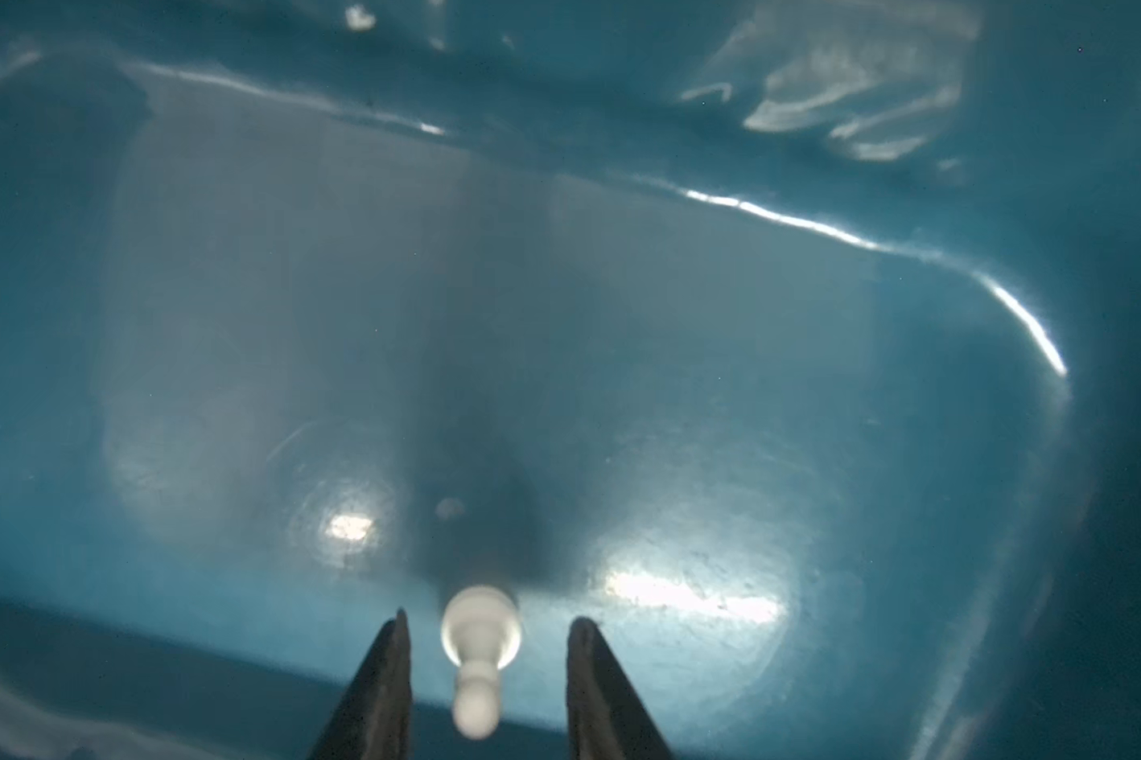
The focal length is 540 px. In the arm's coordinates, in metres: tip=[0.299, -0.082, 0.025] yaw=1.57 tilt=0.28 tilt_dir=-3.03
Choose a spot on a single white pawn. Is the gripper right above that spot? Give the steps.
Single white pawn: pixel (479, 652)
Going straight down, the gripper lands at: (488, 613)
Offset right in the picture ≈ -0.002 m
Offset up in the picture ≈ -0.005 m
Picture right, in the arm's axes = (cos(yaw), sin(yaw)) = (cos(1.57), sin(1.57)) = (0.001, 1.000)
Picture up, in the arm's axes = (-sin(yaw), cos(yaw)) = (-1.000, 0.001)
Move = offset right * picture right + offset up * picture up = -0.002 * (0.001, 1.000) + (-0.005) * (-1.000, 0.001) = (0.005, -0.002) m
Goal = tip + move = (0.299, -0.082) + (0.005, -0.002) = (0.304, -0.084) m
Distance to move = sqrt(0.005^2 + (-0.002)^2) = 0.005 m
Lined up (within 0.02 m)? 0.005 < 0.02, so yes
